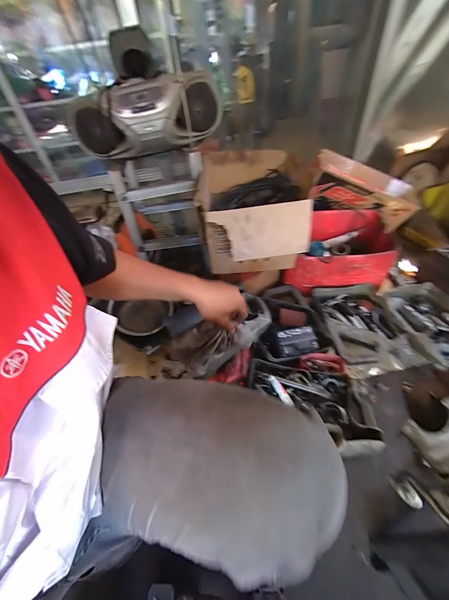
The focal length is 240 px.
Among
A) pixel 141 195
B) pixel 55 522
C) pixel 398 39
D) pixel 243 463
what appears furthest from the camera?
pixel 398 39

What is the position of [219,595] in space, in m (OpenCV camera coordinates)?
(-0.009, 0.544, 0.457)

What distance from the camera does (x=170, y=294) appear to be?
1.449ft

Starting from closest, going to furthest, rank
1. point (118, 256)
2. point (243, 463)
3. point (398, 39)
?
point (243, 463) → point (118, 256) → point (398, 39)

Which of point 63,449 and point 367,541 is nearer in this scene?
point 63,449

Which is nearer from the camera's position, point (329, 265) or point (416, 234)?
point (329, 265)

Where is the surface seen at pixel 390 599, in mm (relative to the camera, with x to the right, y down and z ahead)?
(305, 549, 457)

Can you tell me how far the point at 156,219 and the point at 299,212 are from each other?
0.80 meters

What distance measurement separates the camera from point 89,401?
25.2 centimetres

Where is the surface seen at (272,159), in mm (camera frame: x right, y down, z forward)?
(177, -513, 887)

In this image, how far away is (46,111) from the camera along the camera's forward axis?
1.72m

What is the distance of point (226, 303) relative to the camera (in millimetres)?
460

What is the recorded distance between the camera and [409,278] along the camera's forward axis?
102.9 cm

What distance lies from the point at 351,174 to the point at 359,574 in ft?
4.53

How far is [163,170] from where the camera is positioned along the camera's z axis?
111.4cm

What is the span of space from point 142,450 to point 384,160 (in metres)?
1.65

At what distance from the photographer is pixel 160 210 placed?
1.12 metres

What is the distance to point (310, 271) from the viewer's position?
0.87 m

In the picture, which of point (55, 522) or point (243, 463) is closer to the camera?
point (243, 463)

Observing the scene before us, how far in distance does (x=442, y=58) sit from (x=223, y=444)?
5.782ft

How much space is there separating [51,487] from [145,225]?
3.220 feet

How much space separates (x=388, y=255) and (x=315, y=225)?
1.146ft

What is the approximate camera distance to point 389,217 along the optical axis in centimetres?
114.8
